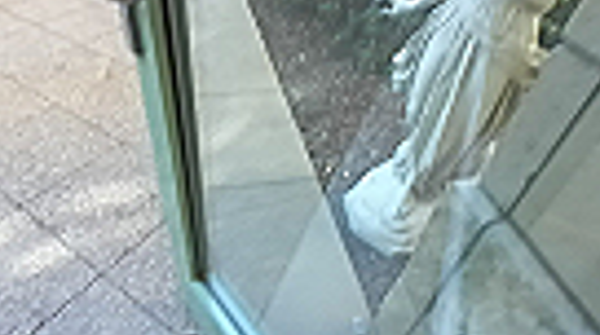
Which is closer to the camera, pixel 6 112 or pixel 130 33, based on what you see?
pixel 130 33

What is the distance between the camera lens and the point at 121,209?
1421 millimetres

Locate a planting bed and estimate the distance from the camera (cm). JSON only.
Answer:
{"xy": [328, 90], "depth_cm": 46.5}

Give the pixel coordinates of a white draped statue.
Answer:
(456, 99)

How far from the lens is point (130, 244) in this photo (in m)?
1.341

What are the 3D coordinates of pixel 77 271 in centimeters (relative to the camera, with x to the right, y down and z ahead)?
(-71.0, 33.1, 122.8)

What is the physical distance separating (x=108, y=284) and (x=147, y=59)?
0.853 meters

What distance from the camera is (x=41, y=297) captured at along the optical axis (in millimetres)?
1174

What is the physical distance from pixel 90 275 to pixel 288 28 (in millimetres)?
1123

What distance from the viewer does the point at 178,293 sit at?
3.970 ft

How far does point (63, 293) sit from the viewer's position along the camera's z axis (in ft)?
3.930

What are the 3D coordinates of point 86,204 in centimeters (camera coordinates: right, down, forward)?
(-78.1, 13.8, 140.9)

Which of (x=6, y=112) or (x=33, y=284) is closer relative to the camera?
(x=33, y=284)

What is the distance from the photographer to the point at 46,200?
1.400 metres

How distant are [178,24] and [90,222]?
1021 mm

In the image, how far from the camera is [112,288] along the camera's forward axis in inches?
47.90

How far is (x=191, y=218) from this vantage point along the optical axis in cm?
91.7

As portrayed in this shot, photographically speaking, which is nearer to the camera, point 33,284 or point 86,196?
point 33,284

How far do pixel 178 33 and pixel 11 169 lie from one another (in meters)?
1.294
